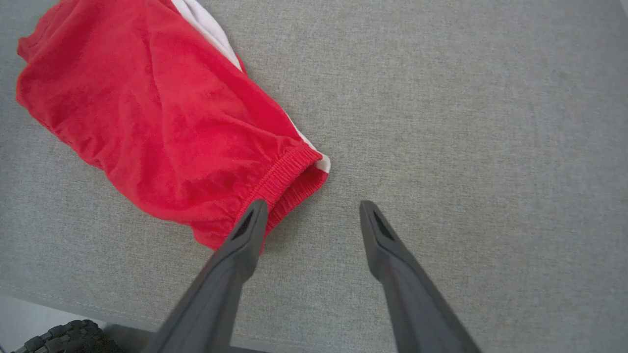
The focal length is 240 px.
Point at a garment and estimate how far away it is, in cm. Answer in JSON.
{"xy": [162, 122], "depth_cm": 18.5}
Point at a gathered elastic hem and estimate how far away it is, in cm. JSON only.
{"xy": [289, 178], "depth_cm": 15.9}
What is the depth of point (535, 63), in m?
0.218
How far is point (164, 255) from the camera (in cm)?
19.4
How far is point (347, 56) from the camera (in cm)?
21.5
